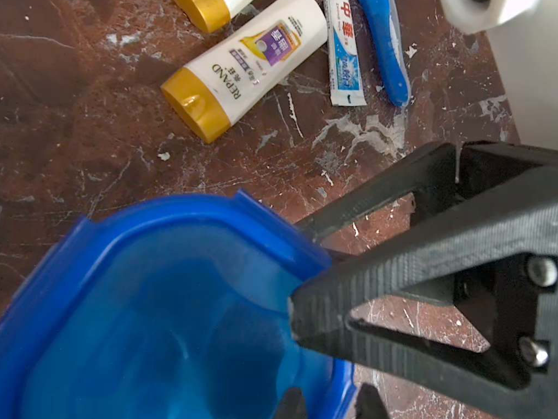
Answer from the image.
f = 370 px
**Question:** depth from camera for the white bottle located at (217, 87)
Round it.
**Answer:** 9 inches.

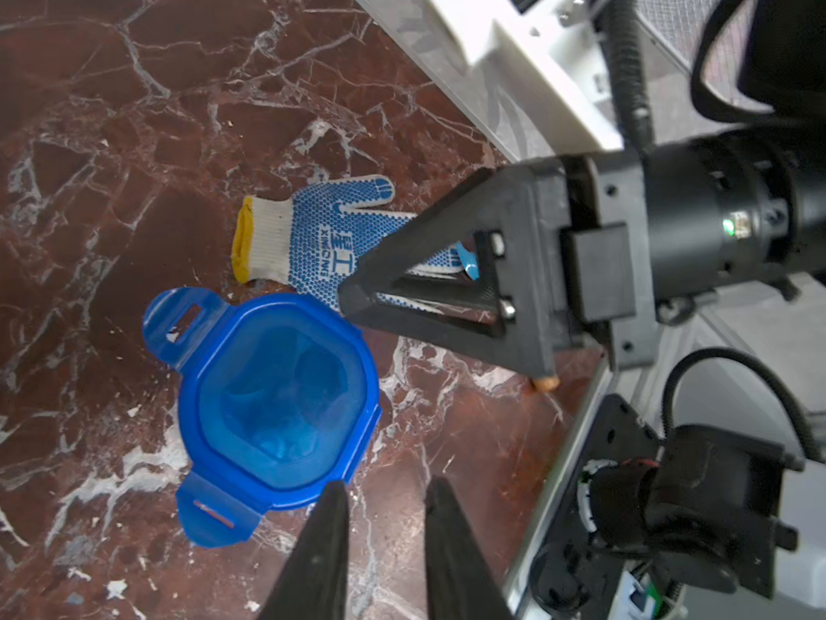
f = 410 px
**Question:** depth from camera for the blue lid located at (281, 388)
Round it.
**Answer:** 7 inches.

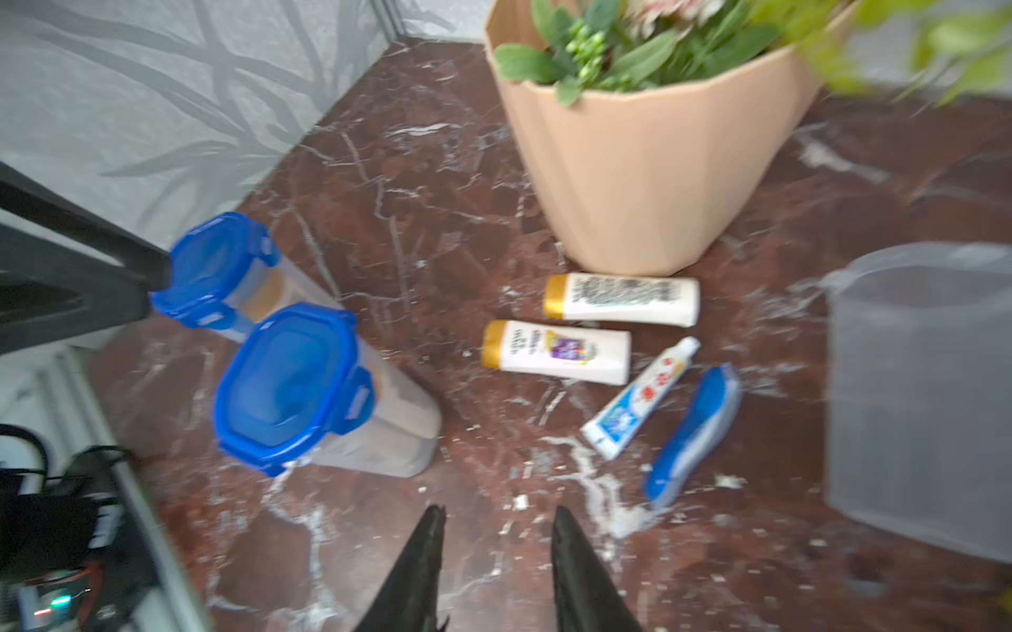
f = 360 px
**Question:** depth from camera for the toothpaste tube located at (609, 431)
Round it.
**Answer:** 11 inches.

